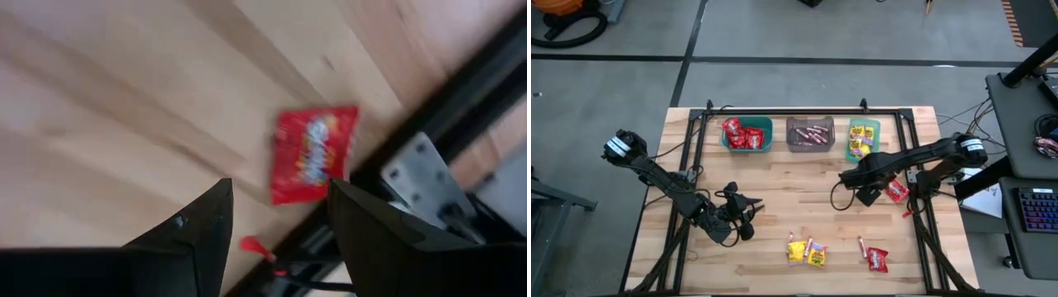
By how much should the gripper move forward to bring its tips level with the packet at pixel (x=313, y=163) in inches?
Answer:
approx. 4.0 inches
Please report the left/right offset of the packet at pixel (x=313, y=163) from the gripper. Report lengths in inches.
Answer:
right: 1.2 inches
